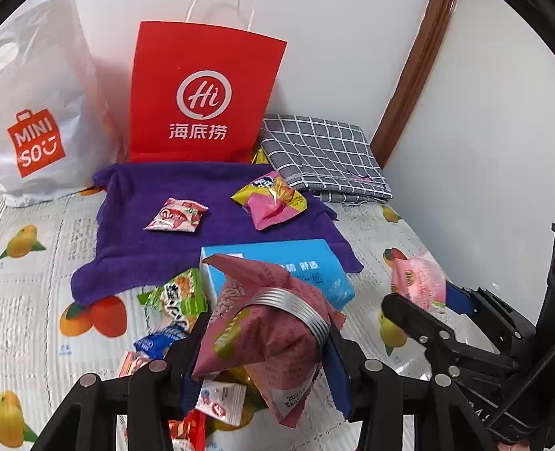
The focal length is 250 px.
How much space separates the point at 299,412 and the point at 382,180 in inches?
23.94

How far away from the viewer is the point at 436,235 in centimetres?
62.0

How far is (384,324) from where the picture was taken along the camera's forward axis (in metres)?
0.306

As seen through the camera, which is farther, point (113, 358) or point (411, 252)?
point (411, 252)

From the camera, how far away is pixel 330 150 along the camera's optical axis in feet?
1.876

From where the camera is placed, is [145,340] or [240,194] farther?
[240,194]

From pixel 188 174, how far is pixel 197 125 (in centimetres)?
8.6

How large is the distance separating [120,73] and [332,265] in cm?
48.9

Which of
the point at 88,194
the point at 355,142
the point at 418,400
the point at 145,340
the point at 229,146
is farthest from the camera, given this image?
the point at 355,142

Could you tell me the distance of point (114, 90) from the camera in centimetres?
33.9

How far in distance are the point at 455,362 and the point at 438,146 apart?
0.693m

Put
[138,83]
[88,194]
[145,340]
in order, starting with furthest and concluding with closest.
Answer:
[88,194], [138,83], [145,340]

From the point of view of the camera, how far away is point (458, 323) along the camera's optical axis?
34.9 cm

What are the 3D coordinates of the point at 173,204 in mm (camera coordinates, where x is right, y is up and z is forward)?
(-145, 32, 321)

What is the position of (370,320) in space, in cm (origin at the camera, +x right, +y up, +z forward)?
(13.1, -12.8, 30.5)

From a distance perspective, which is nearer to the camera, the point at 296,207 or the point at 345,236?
the point at 296,207

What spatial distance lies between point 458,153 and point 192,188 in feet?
2.221

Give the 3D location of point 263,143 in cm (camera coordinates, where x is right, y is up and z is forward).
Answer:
(-2.7, 16.4, 46.8)

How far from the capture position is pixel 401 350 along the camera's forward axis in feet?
0.910

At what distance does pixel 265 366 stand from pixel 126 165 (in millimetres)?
378

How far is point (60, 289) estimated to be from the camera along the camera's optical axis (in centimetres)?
19.2

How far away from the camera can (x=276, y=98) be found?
20.49 inches

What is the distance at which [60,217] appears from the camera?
10.24 inches
